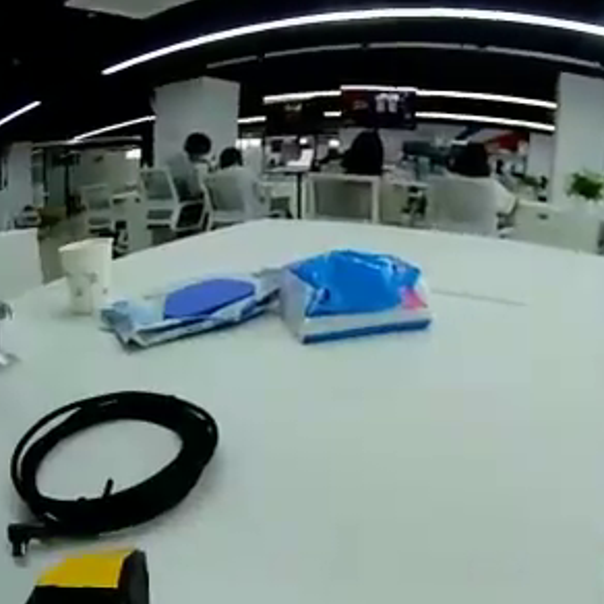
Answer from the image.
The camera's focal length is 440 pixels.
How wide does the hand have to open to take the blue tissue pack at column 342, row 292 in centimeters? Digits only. 8.2
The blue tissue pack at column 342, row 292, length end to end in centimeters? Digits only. 14.9
